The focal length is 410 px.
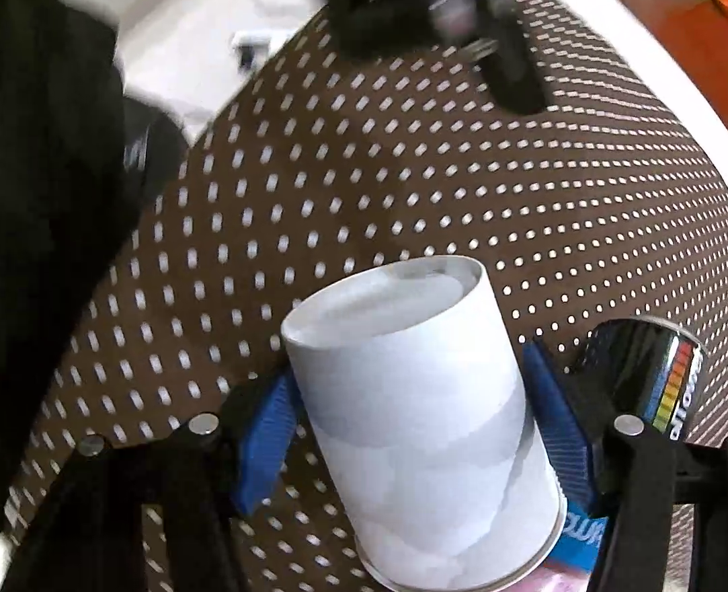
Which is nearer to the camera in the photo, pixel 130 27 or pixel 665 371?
pixel 665 371

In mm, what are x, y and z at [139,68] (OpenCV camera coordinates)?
(-751, -687, 1047)

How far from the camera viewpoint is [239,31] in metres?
1.15

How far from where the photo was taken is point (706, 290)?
22.2 centimetres

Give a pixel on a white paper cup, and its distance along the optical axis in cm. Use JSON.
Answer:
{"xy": [429, 422], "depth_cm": 8.9}

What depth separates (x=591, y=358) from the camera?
0.549 feet

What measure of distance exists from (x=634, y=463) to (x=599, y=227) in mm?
171

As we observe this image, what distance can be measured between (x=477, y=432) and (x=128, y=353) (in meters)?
0.12

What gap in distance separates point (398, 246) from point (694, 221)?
23.2cm

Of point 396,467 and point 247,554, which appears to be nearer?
point 396,467

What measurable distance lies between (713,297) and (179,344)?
0.33m

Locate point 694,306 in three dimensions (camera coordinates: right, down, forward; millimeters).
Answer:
(219, 15, 215)

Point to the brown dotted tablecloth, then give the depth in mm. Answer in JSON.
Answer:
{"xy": [347, 188], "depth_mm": 162}

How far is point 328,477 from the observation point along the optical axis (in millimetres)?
149

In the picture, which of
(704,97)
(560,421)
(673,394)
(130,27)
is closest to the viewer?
(560,421)

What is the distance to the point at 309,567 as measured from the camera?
0.465 feet

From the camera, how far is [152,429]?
0.13m

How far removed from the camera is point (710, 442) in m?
0.21

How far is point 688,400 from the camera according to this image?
0.14 meters
